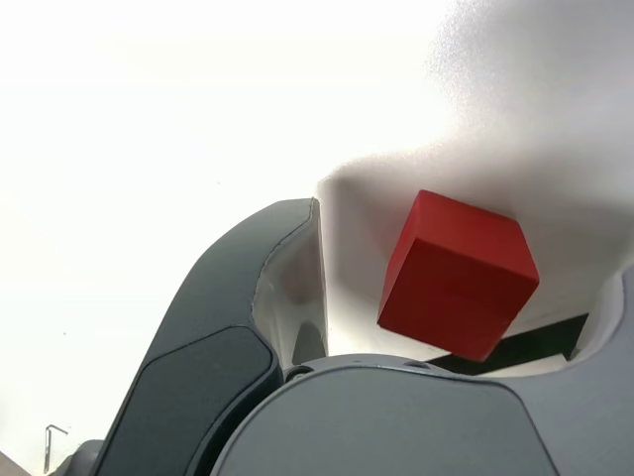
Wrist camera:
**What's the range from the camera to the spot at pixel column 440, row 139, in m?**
0.143 metres

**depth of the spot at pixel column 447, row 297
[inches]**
5.0 inches

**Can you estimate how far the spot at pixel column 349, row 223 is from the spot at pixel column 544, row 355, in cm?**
10.9 centimetres

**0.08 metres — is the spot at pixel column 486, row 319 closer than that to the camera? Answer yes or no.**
no

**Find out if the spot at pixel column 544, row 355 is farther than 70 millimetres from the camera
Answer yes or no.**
yes

